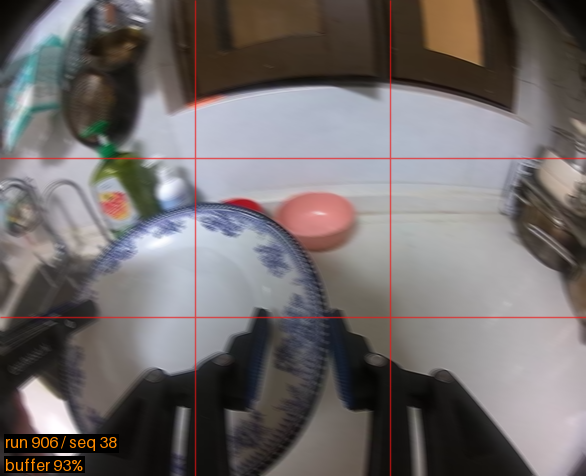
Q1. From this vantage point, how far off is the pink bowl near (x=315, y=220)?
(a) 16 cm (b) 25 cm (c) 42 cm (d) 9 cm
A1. (c)

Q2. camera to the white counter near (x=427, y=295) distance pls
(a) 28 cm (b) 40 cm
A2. (a)

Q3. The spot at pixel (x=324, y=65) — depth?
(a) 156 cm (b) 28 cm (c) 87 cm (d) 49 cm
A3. (b)

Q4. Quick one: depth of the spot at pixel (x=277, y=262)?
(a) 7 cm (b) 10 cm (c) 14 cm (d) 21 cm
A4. (c)

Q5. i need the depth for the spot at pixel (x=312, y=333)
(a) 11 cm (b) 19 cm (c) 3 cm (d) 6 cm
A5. (a)

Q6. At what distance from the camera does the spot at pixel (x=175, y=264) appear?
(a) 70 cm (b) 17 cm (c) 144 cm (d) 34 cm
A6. (b)

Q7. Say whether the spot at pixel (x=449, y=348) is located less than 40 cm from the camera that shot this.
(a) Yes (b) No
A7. (a)

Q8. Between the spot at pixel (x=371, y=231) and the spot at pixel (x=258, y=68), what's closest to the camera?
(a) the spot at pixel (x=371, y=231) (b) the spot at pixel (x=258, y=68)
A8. (b)

